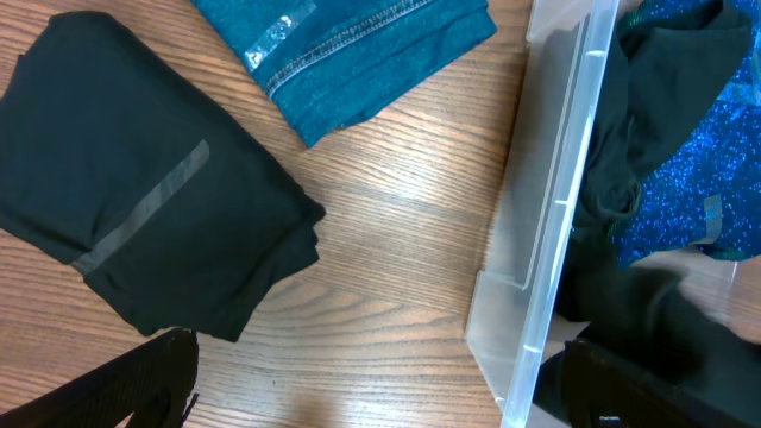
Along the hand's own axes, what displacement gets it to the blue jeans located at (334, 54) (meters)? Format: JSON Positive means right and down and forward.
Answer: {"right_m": -0.034, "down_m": -0.054, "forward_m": 0.228}
